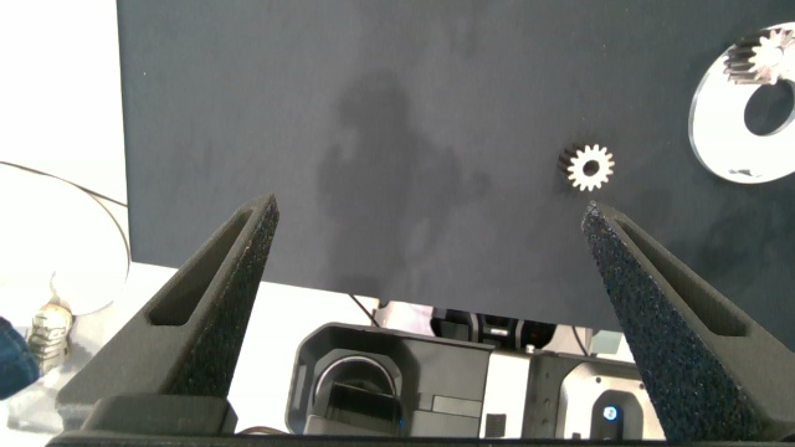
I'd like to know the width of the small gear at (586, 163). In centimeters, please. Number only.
4.4
